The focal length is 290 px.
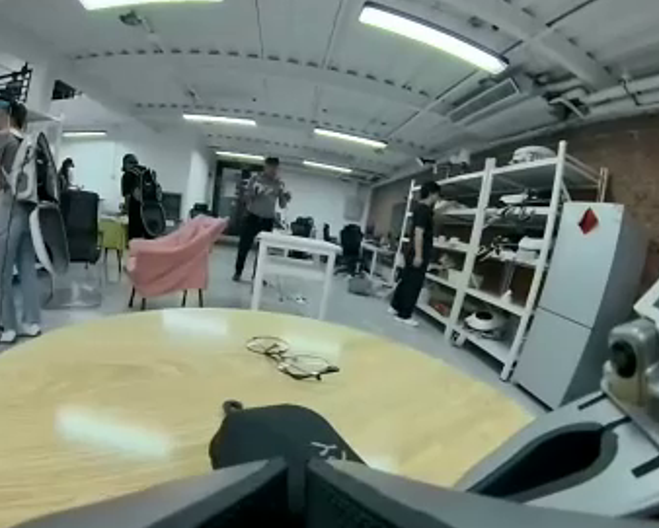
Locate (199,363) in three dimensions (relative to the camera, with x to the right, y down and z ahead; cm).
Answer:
(-13.7, 10.2, 27.9)

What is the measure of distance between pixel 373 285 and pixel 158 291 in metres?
3.667

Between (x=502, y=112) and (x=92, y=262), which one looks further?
(x=502, y=112)

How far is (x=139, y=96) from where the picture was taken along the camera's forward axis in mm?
4325

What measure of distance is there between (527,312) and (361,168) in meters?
4.073

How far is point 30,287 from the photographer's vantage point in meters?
1.350

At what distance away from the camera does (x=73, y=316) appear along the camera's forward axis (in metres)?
1.812

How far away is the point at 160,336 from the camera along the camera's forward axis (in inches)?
12.46

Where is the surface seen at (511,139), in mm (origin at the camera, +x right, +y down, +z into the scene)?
(2271, -1615, 3398)

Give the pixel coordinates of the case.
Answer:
(277, 439)

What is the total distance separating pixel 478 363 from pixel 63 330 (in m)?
3.045

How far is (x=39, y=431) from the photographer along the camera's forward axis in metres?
0.126

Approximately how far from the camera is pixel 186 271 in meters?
2.032

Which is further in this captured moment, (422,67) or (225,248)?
(225,248)

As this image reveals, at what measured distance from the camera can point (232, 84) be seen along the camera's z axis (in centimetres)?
400.2

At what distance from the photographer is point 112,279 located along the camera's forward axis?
10.023 feet

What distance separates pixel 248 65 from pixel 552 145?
3.573m

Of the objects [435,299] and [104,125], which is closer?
[435,299]
